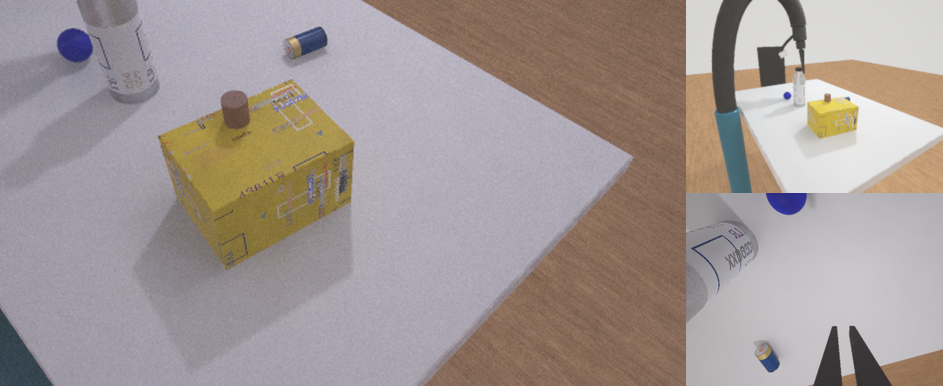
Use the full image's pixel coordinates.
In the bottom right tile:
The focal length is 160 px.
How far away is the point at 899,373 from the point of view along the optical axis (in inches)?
54.37

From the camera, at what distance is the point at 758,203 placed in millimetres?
186

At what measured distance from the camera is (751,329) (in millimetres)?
297

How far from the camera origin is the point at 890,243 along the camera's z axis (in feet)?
0.645

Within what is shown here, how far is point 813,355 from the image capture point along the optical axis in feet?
1.071

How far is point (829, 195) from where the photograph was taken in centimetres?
17.4

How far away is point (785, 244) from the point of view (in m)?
0.209
